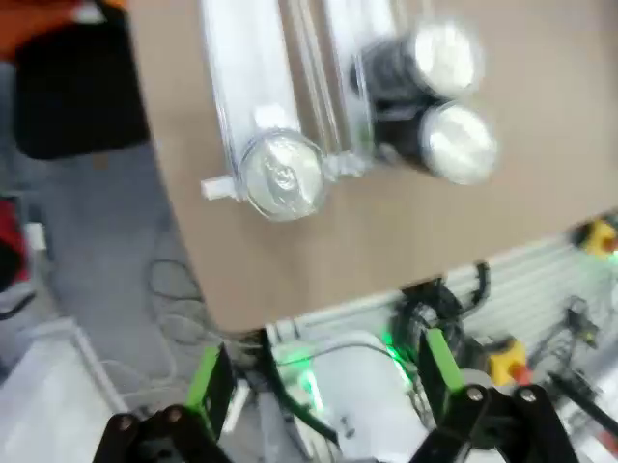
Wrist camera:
Does the spot at pixel (179, 260) fall at a range of less than 70 cm from the camera?
no
Give the depth of the spot at pixel (212, 200) relative to the camera. Round it.
33 cm
At what distance from the camera does the spot at pixel (407, 154) appear? Round it.
24 cm
the depth at the spot at pixel (385, 154)? Round it.
29 cm
Which has more distance from the camera: the spot at pixel (52, 195) or the spot at pixel (314, 239)?
the spot at pixel (52, 195)
Could you check if the spot at pixel (249, 137) is closer to the camera than 73 cm?
yes
